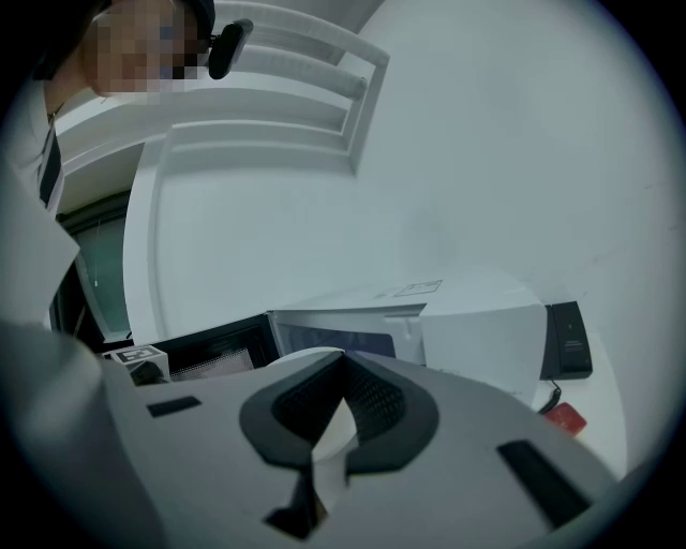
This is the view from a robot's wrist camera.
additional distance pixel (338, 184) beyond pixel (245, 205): 23.2 cm
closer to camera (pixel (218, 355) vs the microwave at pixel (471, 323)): the microwave at pixel (471, 323)
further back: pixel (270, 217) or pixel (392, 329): pixel (270, 217)
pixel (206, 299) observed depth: 42.9 cm
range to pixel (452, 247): 51.1 cm
